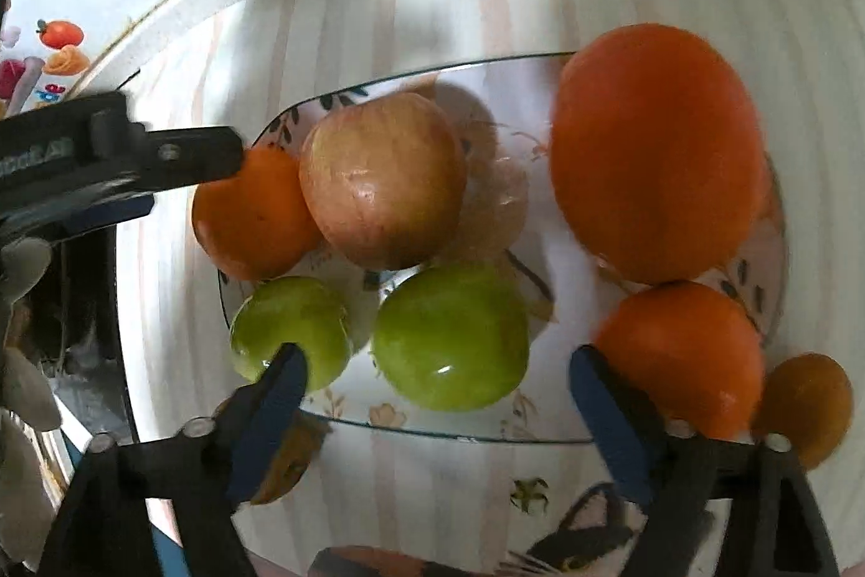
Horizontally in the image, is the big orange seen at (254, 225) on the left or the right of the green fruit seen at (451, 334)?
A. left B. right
A
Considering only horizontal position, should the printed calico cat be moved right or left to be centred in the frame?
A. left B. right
A
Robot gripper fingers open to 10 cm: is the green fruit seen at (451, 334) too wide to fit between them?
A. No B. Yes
A
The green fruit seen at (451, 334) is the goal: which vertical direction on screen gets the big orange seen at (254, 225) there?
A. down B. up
A
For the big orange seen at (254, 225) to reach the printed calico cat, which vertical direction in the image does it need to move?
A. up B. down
B
